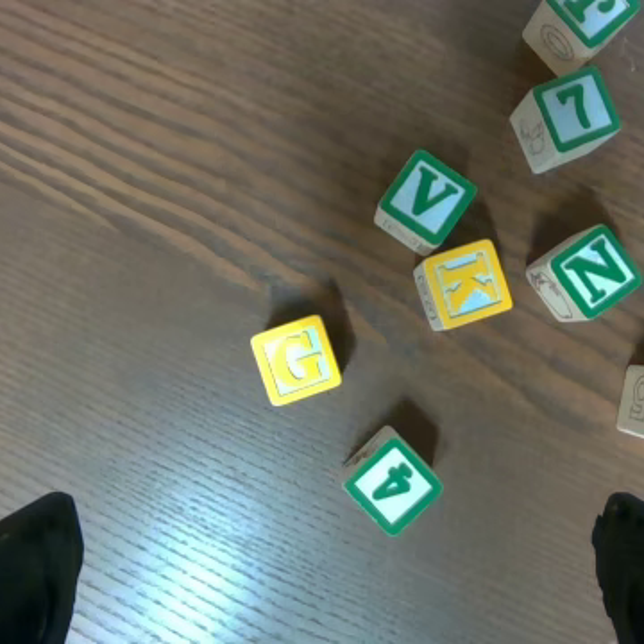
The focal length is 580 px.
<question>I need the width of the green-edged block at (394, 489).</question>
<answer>30 millimeters</answer>
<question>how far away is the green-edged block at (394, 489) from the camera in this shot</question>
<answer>233 millimeters</answer>
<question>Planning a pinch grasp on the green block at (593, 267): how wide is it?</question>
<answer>30 millimeters</answer>
